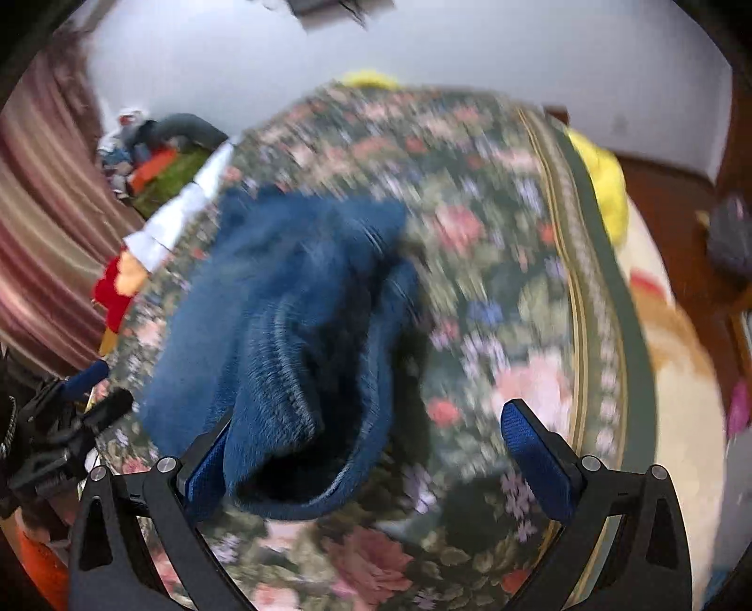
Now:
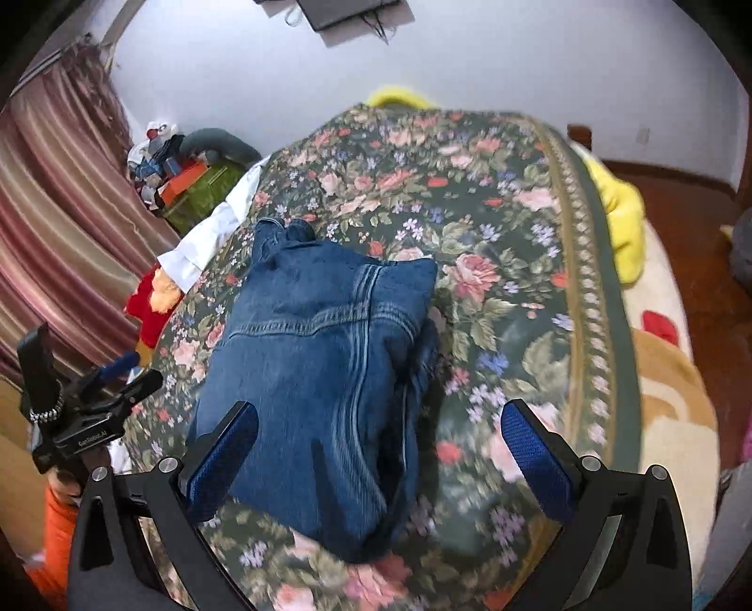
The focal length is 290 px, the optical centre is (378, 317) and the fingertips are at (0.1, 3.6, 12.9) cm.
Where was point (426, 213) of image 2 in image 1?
[404, 173]
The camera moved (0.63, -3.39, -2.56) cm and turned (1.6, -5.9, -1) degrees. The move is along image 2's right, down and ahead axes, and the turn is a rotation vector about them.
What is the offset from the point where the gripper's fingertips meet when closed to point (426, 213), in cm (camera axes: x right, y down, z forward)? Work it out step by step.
Same point in image 1: (404, 173)
Lens distortion: too large to triangulate
Depth by eye ~ 32.0 cm
Right of the camera ~ 5.5 cm
Down from the camera ~ -12.1 cm
Offset = (right, down, depth) - fingertips = (5.5, -12.1, 32.0) - (0.1, 3.6, 12.9) = (5.4, -15.7, 19.1) cm
Between the fingers? no
